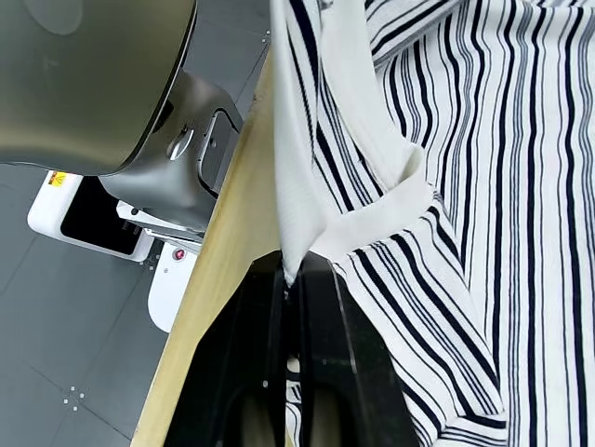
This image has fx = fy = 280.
Looking at pixel (424, 304) and pixel (390, 90), the camera sits closer to pixel (424, 304).
The depth of pixel (90, 101) is 0.125 m.
Seen from the camera, pixel (544, 345) lies at a depth of 0.132 m.
The distance of pixel (433, 289) from pixel (90, 101) is about 0.178 m.
The distance between the lens and pixel (433, 289) is 0.135 m.
